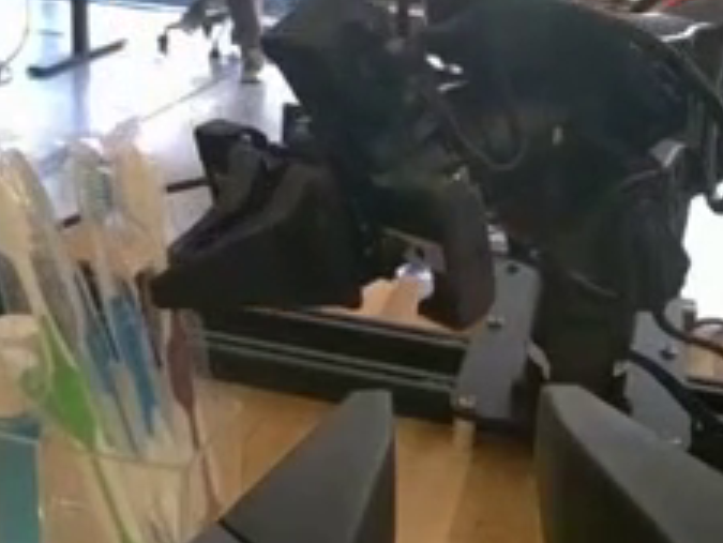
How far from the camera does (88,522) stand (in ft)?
1.474

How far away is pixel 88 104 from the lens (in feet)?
12.841

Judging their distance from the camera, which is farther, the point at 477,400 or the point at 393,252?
the point at 477,400

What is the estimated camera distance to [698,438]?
0.549m

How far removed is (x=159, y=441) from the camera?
41.3 centimetres

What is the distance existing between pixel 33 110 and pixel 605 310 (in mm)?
3609

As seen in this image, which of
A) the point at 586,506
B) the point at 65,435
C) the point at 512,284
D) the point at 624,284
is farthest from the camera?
the point at 512,284

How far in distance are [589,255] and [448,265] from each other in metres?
0.162

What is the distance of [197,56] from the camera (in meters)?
4.361

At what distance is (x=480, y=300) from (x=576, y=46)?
0.143m

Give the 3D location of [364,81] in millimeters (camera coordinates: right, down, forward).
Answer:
(2, -74, 401)

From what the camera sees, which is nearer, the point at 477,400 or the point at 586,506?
the point at 586,506

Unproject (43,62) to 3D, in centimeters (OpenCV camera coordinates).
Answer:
(-130.4, -86.1, 426.8)

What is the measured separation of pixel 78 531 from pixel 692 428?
313mm

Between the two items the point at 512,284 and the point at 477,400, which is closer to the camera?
the point at 477,400

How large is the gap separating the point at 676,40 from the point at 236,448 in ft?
0.981

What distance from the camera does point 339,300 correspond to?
0.419 metres

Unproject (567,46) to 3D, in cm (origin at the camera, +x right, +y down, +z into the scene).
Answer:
(9.1, -9.9, 45.3)

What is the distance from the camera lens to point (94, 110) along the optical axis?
12.721 feet

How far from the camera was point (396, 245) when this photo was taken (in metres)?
0.406

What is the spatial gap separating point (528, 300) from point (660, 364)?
0.268 ft

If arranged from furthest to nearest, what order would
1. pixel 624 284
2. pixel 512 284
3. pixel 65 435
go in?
pixel 512 284 > pixel 624 284 > pixel 65 435

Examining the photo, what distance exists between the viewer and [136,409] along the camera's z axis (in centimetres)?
40.6
